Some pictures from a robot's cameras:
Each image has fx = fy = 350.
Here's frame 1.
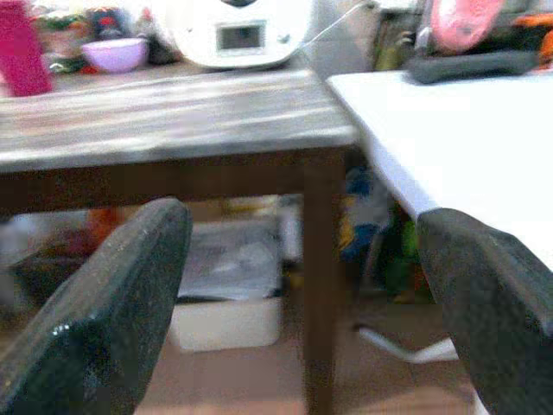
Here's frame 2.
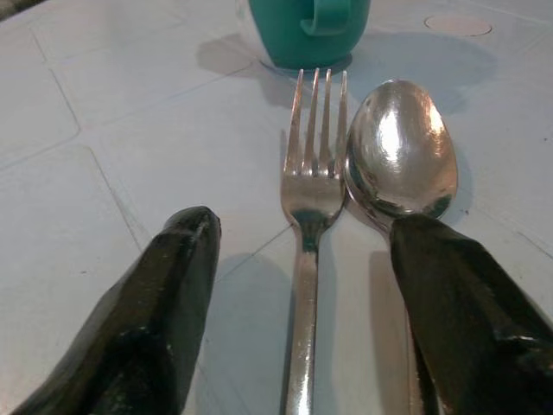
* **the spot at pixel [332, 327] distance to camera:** 100 mm
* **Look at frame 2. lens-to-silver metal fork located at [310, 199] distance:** 131 mm
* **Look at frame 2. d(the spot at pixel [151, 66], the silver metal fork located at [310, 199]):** 168 mm
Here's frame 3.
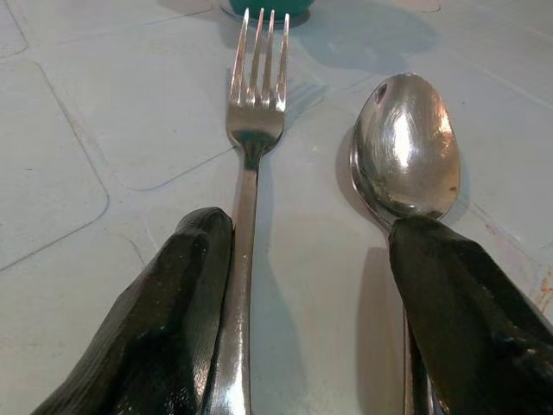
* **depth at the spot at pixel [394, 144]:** 120 mm
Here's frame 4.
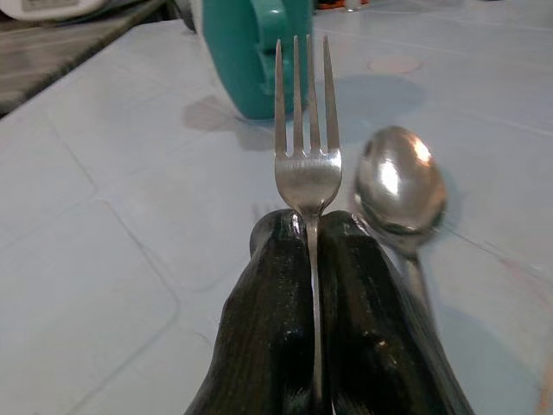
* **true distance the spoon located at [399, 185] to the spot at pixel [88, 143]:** 211 mm
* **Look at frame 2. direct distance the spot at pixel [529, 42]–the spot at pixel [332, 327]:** 237 mm
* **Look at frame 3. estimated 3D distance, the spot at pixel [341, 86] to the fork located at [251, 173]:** 74 mm
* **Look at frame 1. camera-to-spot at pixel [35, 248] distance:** 1054 mm
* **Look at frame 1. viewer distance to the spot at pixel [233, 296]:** 845 mm
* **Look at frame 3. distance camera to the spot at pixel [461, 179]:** 127 mm
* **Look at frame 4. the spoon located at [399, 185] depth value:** 136 mm
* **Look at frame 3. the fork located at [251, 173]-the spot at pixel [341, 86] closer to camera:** The fork located at [251, 173]
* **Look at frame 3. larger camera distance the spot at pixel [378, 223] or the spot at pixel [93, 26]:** The spot at pixel [93, 26]
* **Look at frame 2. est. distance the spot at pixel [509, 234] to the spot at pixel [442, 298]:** 64 mm
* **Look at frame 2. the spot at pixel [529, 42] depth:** 225 mm
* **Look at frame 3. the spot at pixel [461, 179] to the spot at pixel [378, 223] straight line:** 39 mm
